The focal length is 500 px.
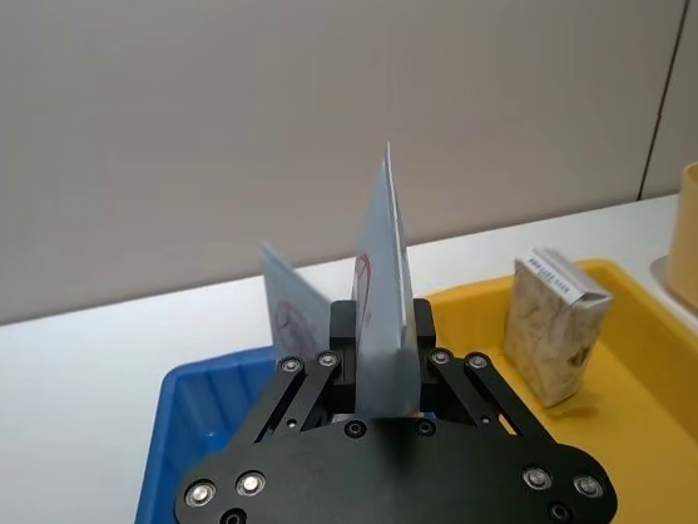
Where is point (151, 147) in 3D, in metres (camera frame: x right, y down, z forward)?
(-0.174, -0.101, 0.437)

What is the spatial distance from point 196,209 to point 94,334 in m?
0.16

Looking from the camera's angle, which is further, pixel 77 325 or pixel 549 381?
pixel 77 325

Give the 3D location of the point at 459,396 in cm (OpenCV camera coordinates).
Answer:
(3.2, 3.9, 14.2)

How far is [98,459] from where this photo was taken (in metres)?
0.39

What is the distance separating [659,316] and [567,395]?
0.09 m

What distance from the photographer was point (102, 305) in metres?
0.53

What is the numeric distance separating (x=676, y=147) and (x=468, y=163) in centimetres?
29.5

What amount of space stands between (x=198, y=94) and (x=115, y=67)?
65mm

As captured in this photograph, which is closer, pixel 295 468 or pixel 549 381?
pixel 295 468

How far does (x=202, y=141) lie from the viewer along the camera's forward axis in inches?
17.61

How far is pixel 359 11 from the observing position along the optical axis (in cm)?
41.8

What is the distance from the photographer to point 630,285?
39.0 centimetres

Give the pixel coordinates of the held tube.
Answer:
(386, 293)

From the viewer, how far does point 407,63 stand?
0.46 meters

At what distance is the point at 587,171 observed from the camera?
1.949 feet

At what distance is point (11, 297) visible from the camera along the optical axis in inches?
19.10

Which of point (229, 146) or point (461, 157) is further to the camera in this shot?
point (461, 157)
